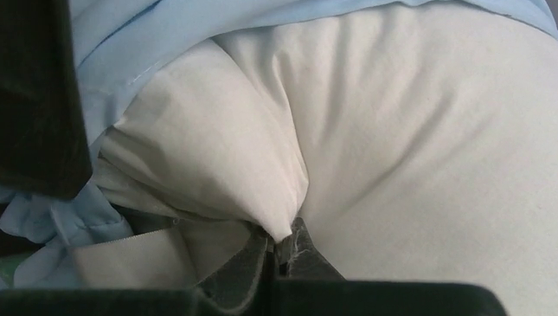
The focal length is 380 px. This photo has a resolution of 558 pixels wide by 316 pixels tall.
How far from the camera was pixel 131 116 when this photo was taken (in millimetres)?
141

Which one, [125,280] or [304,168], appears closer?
[125,280]

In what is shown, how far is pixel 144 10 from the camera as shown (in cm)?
15.4

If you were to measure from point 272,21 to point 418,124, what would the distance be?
0.267ft

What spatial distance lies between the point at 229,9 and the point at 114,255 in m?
0.11

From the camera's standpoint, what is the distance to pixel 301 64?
6.67 inches

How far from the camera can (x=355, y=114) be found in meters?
0.17

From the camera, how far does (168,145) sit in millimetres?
136

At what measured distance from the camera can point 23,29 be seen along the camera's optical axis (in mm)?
86

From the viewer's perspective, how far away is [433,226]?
0.520ft

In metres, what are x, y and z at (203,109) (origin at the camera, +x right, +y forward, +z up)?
(-0.027, 0.141, 0.018)

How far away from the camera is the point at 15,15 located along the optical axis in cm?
8.3

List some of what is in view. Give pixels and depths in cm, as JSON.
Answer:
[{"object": "white pillow", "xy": [453, 169], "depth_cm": 16.8}]

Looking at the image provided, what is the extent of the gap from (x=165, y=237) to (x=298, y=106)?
0.08 m

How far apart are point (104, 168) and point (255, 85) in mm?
69

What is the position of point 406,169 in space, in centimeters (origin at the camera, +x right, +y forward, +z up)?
(5.8, 16.6, -0.5)

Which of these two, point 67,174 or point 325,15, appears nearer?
point 67,174

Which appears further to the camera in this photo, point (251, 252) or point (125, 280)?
point (125, 280)
